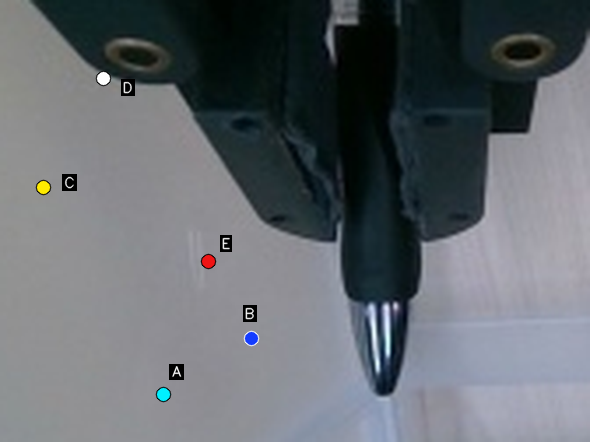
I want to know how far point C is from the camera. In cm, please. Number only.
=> 16.5
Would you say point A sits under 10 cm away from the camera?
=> no
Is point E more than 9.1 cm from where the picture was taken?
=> yes
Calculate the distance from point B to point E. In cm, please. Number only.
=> 2.1
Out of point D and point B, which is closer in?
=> point D
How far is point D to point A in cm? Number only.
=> 7.6
